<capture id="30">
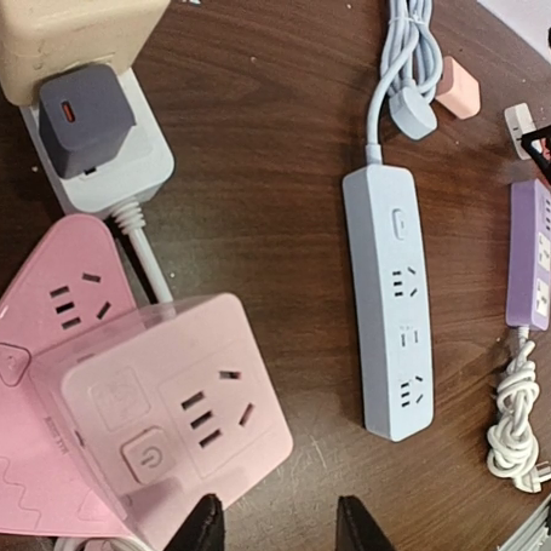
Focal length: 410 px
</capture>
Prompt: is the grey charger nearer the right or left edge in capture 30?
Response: left

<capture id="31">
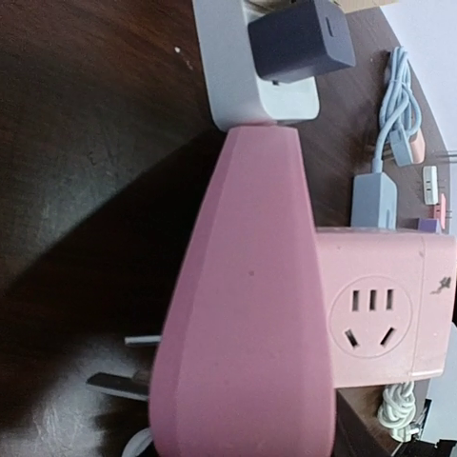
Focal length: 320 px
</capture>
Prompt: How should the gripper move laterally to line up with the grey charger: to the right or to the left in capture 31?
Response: right

